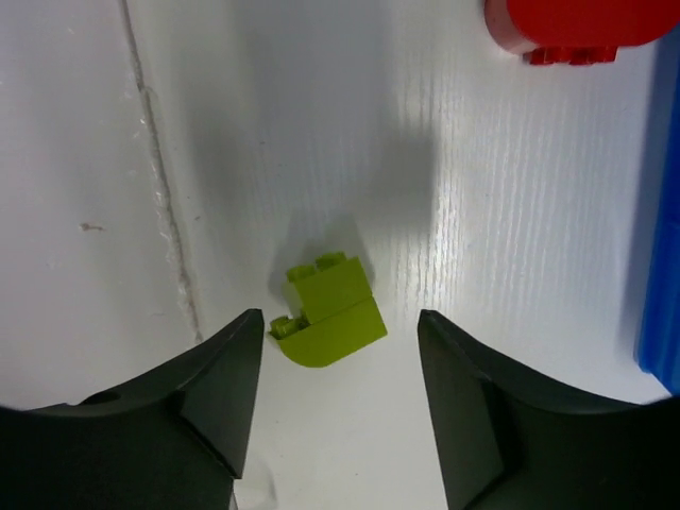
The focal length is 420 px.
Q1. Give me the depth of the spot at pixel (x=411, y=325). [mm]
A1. Looks like 225 millimeters.

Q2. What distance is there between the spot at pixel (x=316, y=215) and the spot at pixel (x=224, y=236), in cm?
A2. Roughly 4.8 centimeters in a straight line.

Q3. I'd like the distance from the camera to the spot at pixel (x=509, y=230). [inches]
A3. 8.0 inches or so.

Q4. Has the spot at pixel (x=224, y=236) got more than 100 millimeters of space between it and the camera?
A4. Yes

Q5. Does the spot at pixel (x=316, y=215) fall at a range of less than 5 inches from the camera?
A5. No

